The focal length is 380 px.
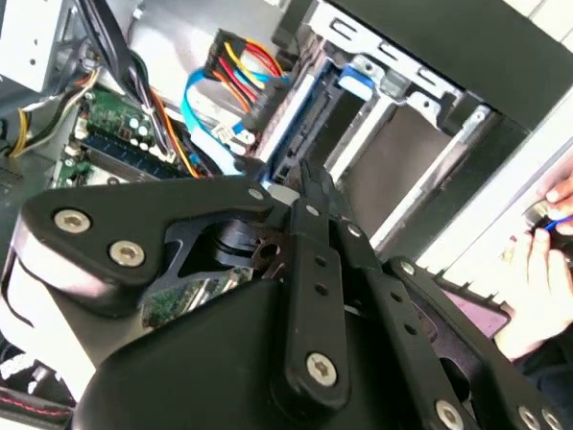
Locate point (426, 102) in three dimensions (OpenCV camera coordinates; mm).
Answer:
(70, -57, 190)

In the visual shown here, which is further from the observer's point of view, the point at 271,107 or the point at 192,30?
the point at 192,30

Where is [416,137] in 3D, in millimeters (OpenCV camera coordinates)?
(93, -55, 271)

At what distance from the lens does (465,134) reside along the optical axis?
0.625 ft

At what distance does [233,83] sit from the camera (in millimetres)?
186

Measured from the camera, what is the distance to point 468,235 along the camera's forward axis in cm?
42.3

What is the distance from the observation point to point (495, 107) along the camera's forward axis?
0.582 feet

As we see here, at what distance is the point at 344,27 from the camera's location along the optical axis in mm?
163

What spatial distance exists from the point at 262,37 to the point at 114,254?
0.295 m

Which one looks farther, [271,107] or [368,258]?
[271,107]

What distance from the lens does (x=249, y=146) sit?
299 millimetres

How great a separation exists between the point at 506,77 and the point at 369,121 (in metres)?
0.065

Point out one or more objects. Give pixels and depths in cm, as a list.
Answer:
- cage [301, 126]: 20.6 cm

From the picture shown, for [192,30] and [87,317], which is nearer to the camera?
[87,317]

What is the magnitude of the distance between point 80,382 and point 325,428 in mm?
42

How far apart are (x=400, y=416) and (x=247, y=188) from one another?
2.80 inches

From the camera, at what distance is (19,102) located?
8.97 inches

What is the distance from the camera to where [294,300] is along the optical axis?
0.076 metres
